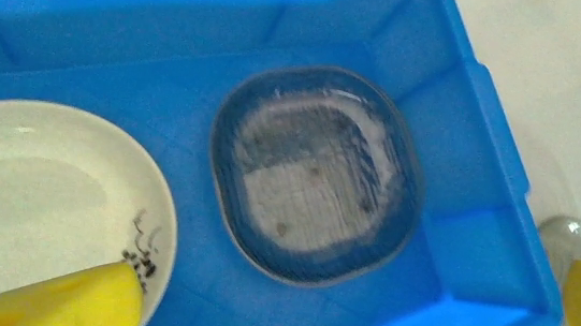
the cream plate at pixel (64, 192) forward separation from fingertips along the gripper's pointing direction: 0.123 meters
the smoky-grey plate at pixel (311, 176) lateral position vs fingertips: 0.025 meters to the left
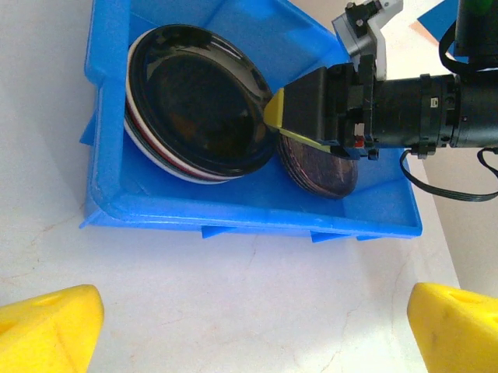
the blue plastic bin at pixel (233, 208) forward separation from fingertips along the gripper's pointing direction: 0.095 meters
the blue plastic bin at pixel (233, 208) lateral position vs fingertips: 0.012 meters to the left
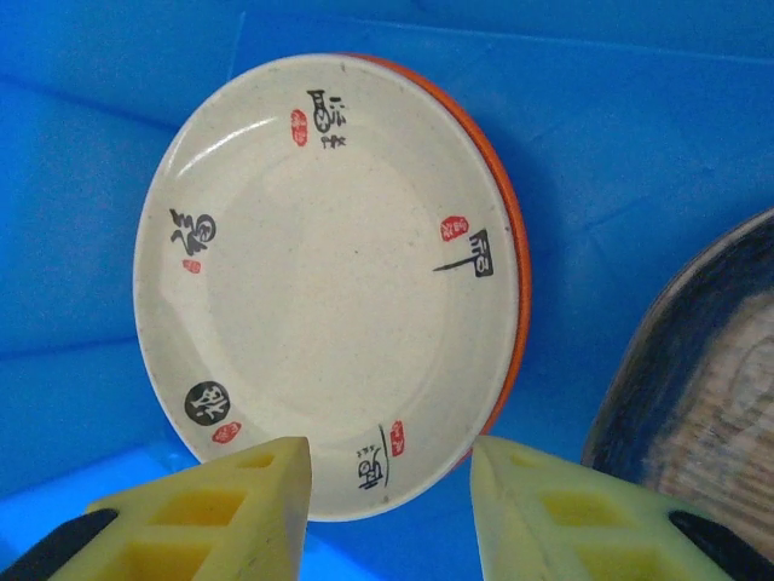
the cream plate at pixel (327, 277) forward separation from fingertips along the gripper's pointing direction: 0.086 meters
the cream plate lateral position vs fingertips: 0.023 meters to the left
